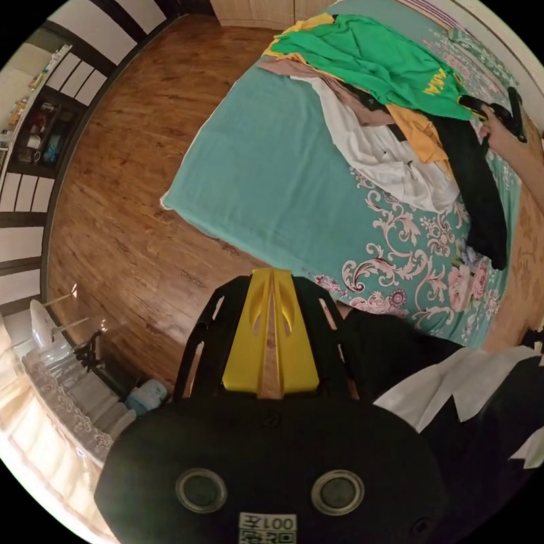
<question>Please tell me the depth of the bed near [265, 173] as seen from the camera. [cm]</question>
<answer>45.9 centimetres</answer>
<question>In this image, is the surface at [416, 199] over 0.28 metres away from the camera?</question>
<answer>Yep</answer>
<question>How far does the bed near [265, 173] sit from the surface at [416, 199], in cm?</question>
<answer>43.4 centimetres</answer>
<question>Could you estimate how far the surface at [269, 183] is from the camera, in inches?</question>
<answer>18.3 inches</answer>
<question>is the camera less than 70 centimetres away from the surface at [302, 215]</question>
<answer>Yep</answer>
